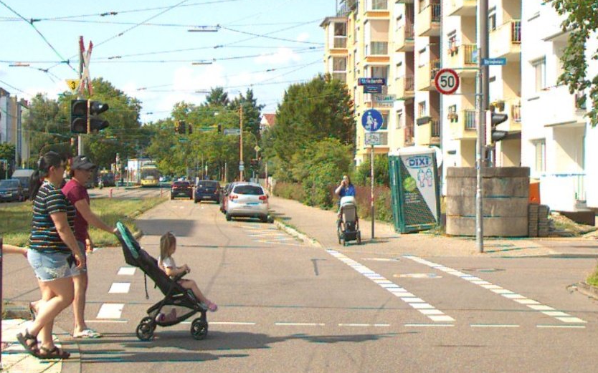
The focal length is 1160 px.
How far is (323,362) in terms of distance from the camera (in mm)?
9421

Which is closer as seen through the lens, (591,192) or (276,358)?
(276,358)

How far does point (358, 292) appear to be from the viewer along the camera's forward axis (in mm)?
15851

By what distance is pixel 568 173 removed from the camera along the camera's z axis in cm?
3905

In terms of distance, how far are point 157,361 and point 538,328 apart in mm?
4293

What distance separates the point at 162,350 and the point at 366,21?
219ft

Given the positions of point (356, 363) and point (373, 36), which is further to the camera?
point (373, 36)

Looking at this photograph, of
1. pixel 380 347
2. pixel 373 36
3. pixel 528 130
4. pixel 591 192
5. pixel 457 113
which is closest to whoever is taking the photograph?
pixel 380 347

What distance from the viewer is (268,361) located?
964cm

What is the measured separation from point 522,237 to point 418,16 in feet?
110

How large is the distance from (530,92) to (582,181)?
4.80 meters

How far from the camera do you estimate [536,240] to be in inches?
1125

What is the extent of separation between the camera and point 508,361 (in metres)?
9.54

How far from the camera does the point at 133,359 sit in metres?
9.66

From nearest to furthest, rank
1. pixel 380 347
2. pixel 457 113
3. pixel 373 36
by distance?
pixel 380 347 < pixel 457 113 < pixel 373 36

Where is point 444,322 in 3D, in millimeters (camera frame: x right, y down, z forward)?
(1568, 1393, 12412)

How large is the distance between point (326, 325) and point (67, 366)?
355cm

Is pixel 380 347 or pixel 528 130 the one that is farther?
pixel 528 130

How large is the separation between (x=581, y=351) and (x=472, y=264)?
463 inches

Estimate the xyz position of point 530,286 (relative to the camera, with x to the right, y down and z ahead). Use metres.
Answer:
(3.39, 1.41, 16.96)

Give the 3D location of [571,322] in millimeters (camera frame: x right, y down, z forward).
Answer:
(2966, 1410, 12568)

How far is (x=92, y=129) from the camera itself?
26683mm

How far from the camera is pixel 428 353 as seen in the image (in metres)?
10.0
